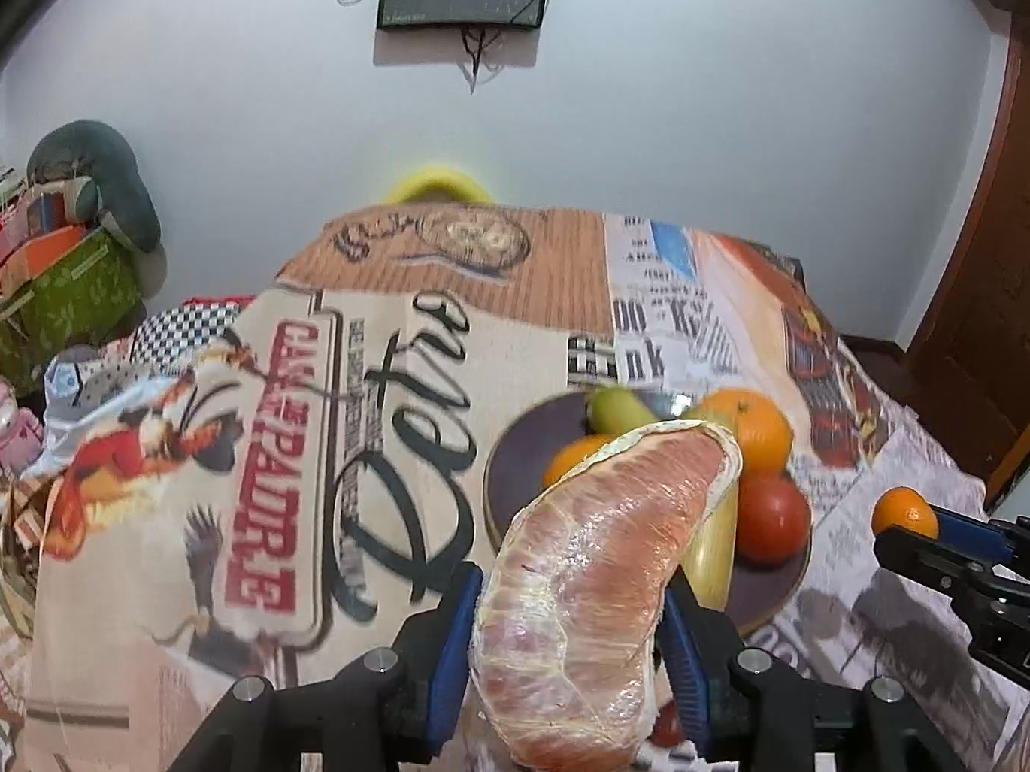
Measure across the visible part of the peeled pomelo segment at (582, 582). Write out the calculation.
Actual span ≈ 4.0 cm
Edges: (498, 553), (661, 609)
Span in the image = √((661 - 498)² + (609 - 553)²) = 172 px
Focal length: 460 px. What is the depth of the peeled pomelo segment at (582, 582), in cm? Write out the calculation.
Distance = focal length × actual span / span in the image = 460 × 4.0 / 172 = 10.7 cm
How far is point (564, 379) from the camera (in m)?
0.357
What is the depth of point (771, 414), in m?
0.261
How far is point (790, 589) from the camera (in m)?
0.217
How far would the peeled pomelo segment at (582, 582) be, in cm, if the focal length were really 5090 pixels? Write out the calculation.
Distance = focal length × actual span / span in the image = 5090 × 4.0 / 172 = 118.4 cm
